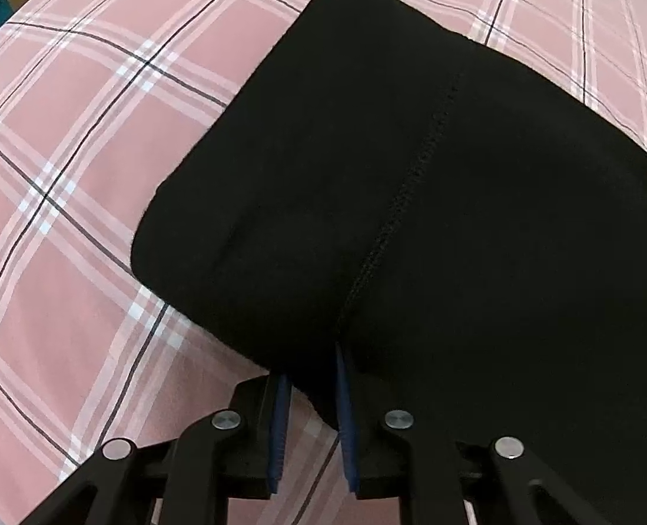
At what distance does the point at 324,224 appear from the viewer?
13.8 centimetres

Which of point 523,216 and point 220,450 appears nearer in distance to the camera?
point 220,450

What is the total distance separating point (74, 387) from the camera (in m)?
0.125

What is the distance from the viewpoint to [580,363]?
0.441 ft

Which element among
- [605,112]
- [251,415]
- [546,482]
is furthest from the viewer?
[605,112]

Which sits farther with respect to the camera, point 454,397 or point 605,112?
point 605,112

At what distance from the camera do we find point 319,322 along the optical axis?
129 mm

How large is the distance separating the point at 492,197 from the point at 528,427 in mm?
101

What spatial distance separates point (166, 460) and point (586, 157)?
9.07 inches

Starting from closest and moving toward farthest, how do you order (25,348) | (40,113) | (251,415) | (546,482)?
1. (546,482)
2. (251,415)
3. (25,348)
4. (40,113)

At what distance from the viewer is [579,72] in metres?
0.216

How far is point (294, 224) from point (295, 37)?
11.1 centimetres

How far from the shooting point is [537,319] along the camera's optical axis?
13.7 cm

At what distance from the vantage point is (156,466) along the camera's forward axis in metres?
0.064

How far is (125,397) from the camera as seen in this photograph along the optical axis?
0.416 feet

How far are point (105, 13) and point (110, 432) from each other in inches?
10.71

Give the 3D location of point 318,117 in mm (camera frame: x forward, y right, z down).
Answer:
(151, -2, -63)

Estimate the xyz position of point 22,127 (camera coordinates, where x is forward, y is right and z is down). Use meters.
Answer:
(0.154, -0.182, -0.082)

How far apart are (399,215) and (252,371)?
0.271 ft

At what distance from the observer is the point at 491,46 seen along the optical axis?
0.206m

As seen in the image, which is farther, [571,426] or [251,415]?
[571,426]

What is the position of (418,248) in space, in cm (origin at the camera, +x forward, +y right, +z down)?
(13.9, 3.7, -0.5)

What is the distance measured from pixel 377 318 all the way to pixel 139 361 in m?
0.097
